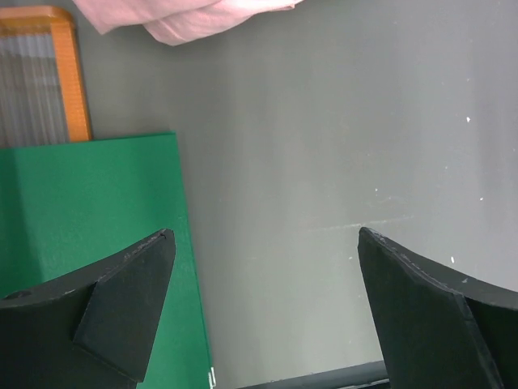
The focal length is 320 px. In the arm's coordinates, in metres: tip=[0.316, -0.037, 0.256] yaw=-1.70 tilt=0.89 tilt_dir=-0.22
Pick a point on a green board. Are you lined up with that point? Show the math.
Green board: pixel (78, 202)
Spot straight below the gripper: (246, 212)
Offset right in the picture ≈ -0.177 m
Offset up in the picture ≈ 0.013 m
Picture right, in the arm's axes = (cos(yaw), sin(yaw)) = (cos(-1.70), sin(-1.70)) = (-0.129, -0.992)
Picture up, in the arm's axes = (-sin(yaw), cos(yaw)) = (0.992, -0.129)
Move = offset right × picture right + offset up × picture up = -0.177 × (-0.129, -0.992) + 0.013 × (0.992, -0.129) = (0.036, 0.174) m
Target = tip + move = (0.316, -0.037) + (0.036, 0.174) = (0.352, 0.137) m
Length of the move = √(0.036² + 0.174²) = 0.178 m
Lined up (within 0.02 m)? 0.178 ≥ 0.02, so no
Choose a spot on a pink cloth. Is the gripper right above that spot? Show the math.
Pink cloth: pixel (176, 22)
Spot straight below the gripper: (246, 212)
Offset right in the picture ≈ -0.066 m
Offset up in the picture ≈ 0.174 m
Picture right, in the arm's axes = (cos(yaw), sin(yaw)) = (cos(-1.70), sin(-1.70)) = (-0.129, -0.992)
Picture up, in the arm's axes = (-sin(yaw), cos(yaw)) = (0.992, -0.129)
Move = offset right × picture right + offset up × picture up = -0.066 × (-0.129, -0.992) + 0.174 × (0.992, -0.129) = (0.181, 0.043) m
Target = tip + move = (0.316, -0.037) + (0.181, 0.043) = (0.497, 0.006) m
Length of the move = √(0.181² + 0.043²) = 0.186 m
Lined up (within 0.02 m)? 0.186 ≥ 0.02, so no
